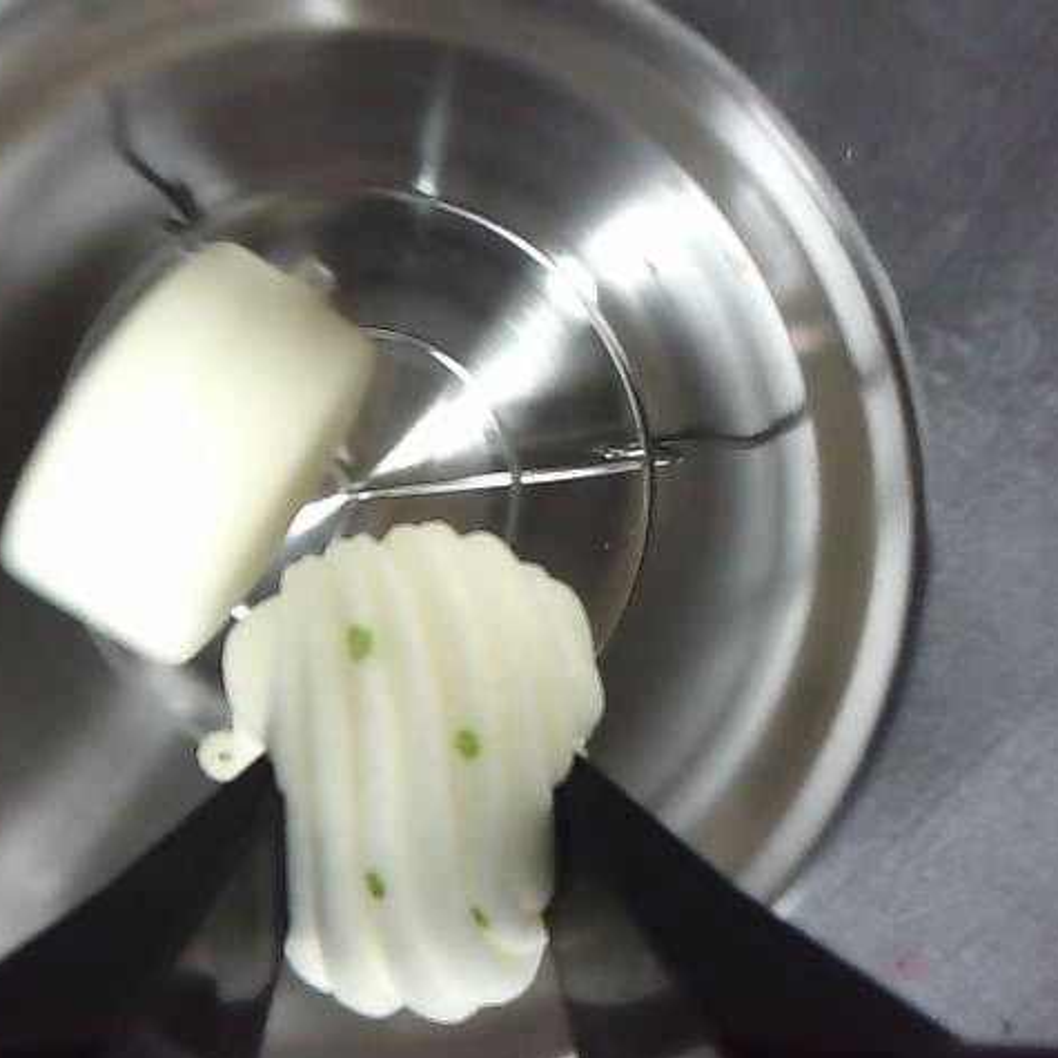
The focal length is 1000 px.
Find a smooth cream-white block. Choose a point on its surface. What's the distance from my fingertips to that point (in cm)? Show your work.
Where the fingertips would meet: at (420, 772), depth ≈ 12.3 cm
Smooth cream-white block: at (199, 424), depth ≈ 14.1 cm
Ahead = object depth - fingertip depth = 14.1 - 12.3 = 1.8 cm
Right of the fingertips ≈ -3.1 cm
Down from the fingertips ≈ -4.5 cm
Total distance = √(ahead² + right² + down²) = √(1.8² + (-3.1)² + (-4.5)²) = 5.8 cm
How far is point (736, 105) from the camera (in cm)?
12.0
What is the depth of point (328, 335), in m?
0.15
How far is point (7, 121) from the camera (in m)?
0.13
